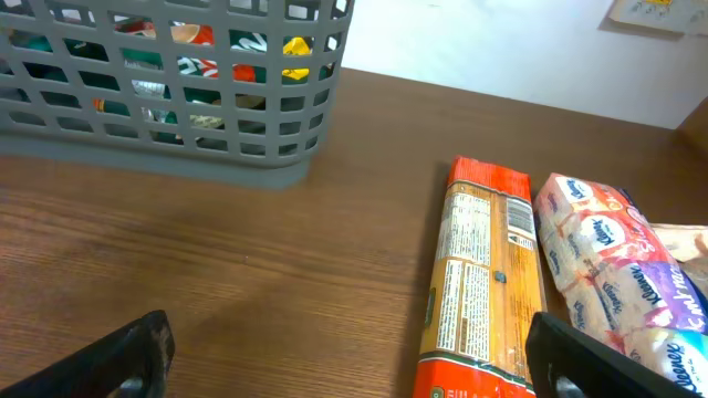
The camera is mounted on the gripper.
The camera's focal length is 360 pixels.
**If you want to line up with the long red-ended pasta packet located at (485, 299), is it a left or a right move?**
right

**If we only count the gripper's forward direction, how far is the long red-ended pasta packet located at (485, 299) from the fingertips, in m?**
around 0.13 metres

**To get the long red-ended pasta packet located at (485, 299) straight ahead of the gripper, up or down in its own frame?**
down

